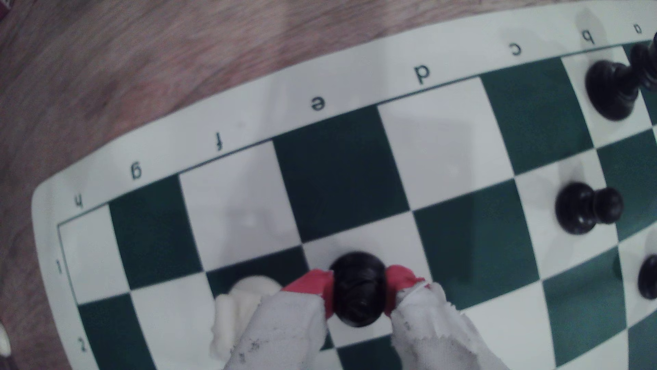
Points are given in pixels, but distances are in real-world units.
The vector from the spot at pixel (297, 148) to the spot at pixel (318, 39) has a length of 4.1 centimetres.
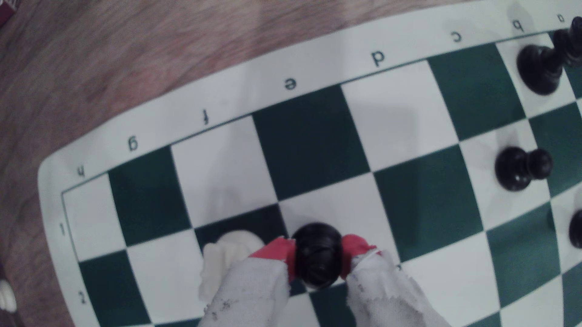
The vector from the spot at pixel (55, 30) to the spot at pixel (283, 189) has a length of 18.3 centimetres.
